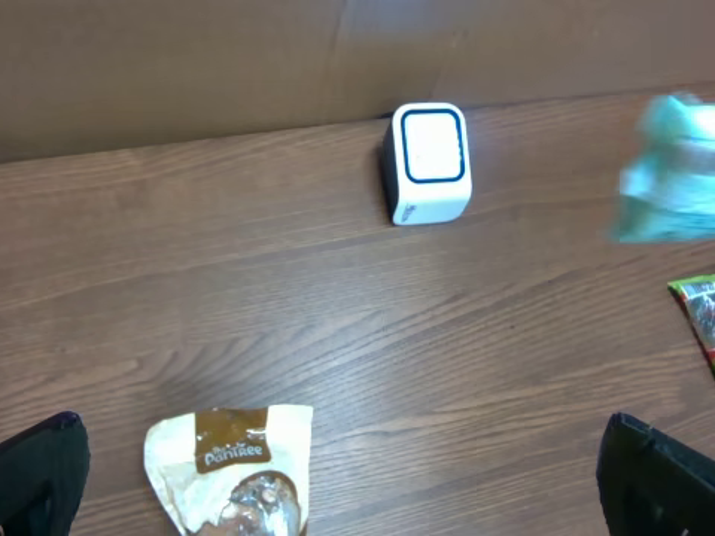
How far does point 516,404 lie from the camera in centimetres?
55.1

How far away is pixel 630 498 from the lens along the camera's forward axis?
0.078m

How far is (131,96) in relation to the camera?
1.682ft

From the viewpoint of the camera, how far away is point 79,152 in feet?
1.828

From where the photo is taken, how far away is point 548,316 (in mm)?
598

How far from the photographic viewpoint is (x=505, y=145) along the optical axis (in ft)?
2.231

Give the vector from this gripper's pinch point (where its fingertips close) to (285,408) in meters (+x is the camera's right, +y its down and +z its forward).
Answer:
(-0.069, 0.109, 0.392)

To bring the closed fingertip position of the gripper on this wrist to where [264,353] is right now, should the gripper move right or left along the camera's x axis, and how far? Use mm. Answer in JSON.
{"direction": "left", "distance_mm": 96}

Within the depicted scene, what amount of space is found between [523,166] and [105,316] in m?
0.558

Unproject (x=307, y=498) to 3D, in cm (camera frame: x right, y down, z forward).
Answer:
(-5.0, 22.7, 47.3)

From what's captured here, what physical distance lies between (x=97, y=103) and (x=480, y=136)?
1.579 ft

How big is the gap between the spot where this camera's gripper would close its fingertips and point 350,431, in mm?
433

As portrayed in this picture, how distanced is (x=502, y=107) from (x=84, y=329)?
61.2 cm

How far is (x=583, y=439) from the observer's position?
1.806 ft

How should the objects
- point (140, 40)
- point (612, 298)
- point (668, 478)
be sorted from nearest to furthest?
point (668, 478) → point (140, 40) → point (612, 298)

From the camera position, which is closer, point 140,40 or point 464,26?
point 140,40

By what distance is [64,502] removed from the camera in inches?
3.38

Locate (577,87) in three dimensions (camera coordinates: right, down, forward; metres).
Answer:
(0.319, -0.264, 0.714)

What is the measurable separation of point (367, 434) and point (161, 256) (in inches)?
11.69

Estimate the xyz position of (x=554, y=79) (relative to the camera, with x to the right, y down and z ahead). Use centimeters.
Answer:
(27.4, -26.3, 68.3)

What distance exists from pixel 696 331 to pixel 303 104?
0.574 m

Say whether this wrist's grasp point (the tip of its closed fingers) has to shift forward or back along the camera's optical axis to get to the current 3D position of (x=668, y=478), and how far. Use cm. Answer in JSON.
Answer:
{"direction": "back", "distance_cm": 2.3}

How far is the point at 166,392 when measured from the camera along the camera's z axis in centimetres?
48.4

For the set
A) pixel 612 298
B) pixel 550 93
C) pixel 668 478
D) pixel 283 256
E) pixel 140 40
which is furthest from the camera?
pixel 550 93

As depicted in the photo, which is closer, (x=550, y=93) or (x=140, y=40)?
(x=140, y=40)

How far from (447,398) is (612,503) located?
0.469 m

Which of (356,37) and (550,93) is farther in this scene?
(550,93)
